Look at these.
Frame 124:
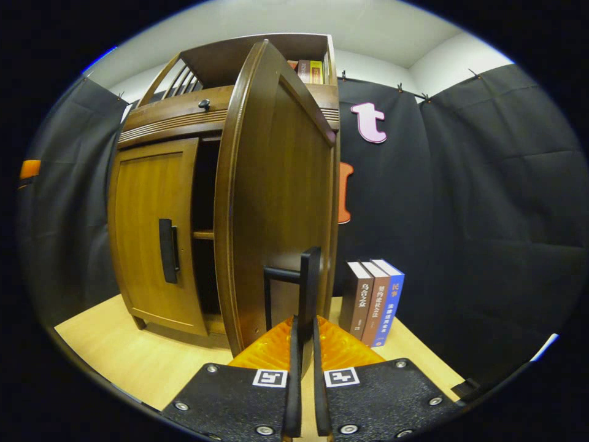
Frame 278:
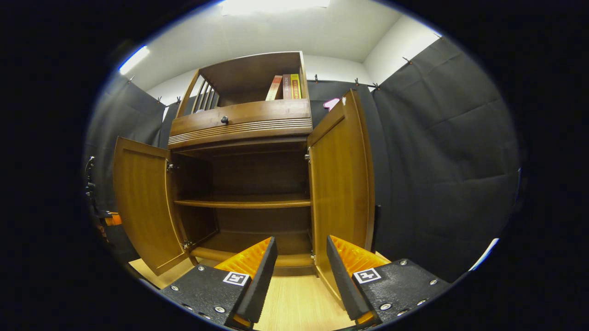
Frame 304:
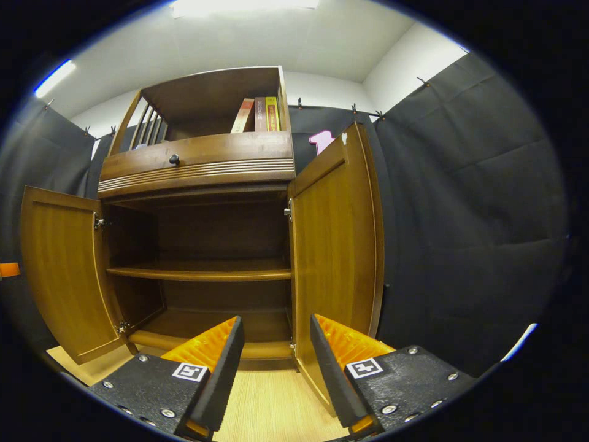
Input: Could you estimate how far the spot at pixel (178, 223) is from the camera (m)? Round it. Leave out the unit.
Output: 0.70
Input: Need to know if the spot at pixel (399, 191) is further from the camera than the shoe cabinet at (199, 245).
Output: yep
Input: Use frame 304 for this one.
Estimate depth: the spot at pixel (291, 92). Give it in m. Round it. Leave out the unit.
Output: 1.76
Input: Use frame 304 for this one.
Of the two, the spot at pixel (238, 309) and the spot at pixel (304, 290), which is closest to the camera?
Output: spot at pixel (304, 290)
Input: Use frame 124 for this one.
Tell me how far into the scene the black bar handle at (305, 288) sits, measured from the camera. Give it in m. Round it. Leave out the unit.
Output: 0.11
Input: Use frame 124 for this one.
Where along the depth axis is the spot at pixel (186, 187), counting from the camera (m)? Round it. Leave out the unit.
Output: 0.36
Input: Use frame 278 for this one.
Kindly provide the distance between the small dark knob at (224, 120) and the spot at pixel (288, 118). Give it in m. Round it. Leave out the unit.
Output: 0.21
